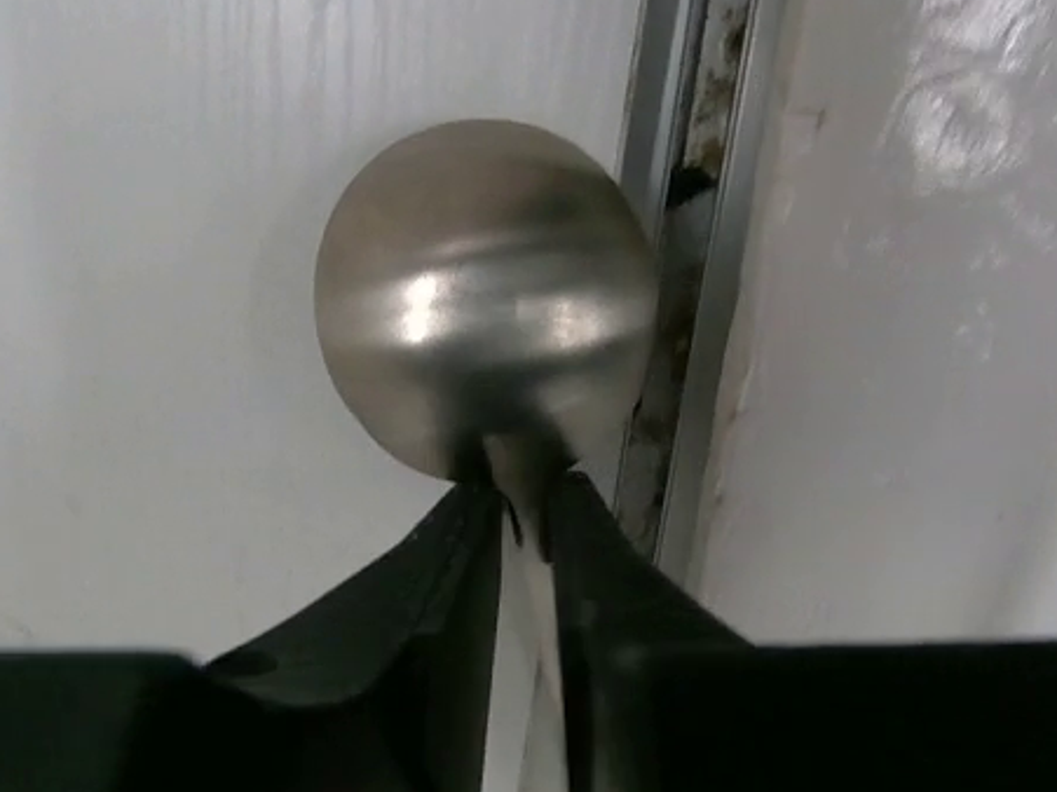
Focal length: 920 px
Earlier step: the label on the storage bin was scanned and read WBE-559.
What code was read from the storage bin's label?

WBE-559

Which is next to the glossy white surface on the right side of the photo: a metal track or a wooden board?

The metal track is next to the glossy white surface.

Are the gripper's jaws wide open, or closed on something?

closed on something

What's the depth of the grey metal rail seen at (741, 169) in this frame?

0.132 m

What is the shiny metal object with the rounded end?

a spoon

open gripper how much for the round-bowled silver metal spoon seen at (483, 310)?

0.051 m

